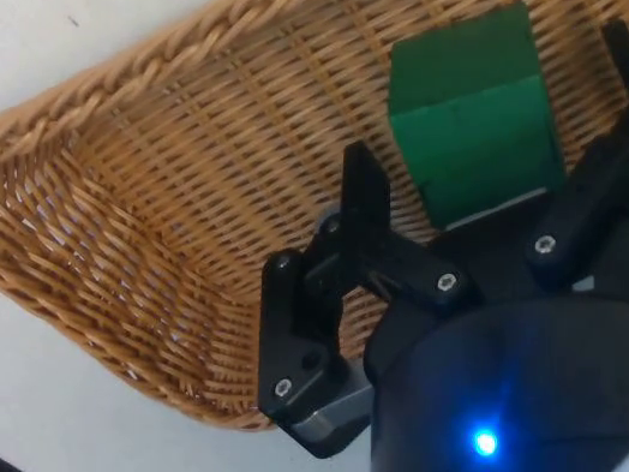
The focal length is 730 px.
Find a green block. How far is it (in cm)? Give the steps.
Location: (474, 125)
Opposite edges: (397, 143), (546, 94)
Size in pixels = √((546 − 397)² + (143 − 94)²) = 157 px
True size ≈ 4.9 cm
Depth = focal length × true size / size in pixels = 730 × 4.9 / 157 = 22.8 cm
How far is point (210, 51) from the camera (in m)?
0.217
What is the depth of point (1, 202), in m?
0.279
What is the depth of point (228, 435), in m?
0.464
